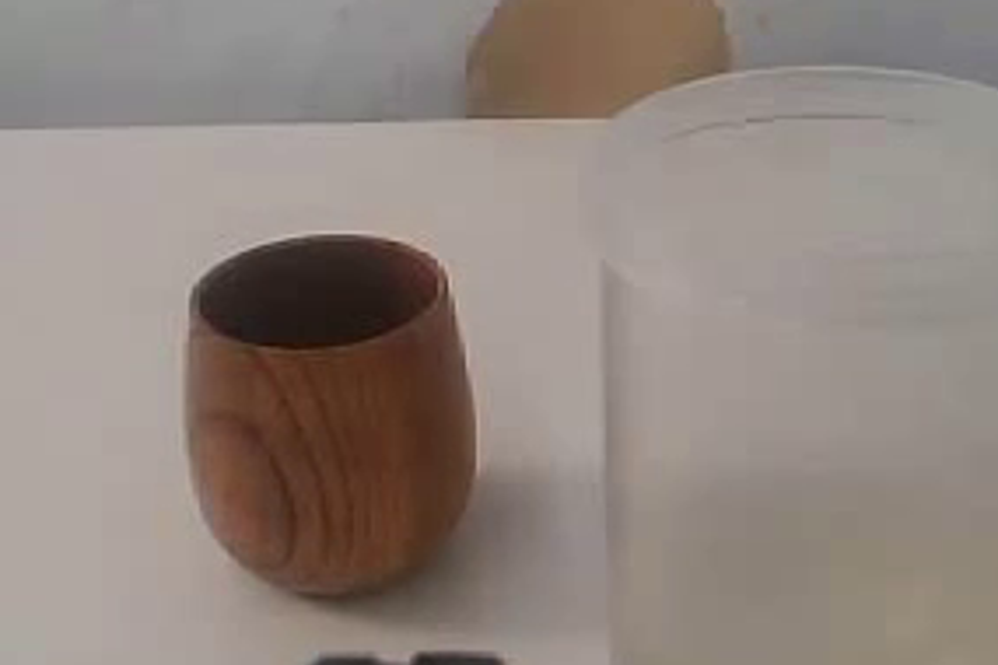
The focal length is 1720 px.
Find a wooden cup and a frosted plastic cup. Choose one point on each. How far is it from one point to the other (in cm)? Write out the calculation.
Wooden cup: pixel (330, 407), depth ≈ 40.4 cm
Frosted plastic cup: pixel (838, 246), depth ≈ 32.5 cm
Gap across the image ≈ 10.4 cm
Depth gap = 40.4 - 32.5 = 7.9 cm
Total distance = sqrt(gap across the image^2 + depth gap^2) = sqrt(10.4^2 + 7.9^2) = 13.1 cm
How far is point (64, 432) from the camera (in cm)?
52.0
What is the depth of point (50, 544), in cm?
47.0
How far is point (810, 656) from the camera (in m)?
0.348
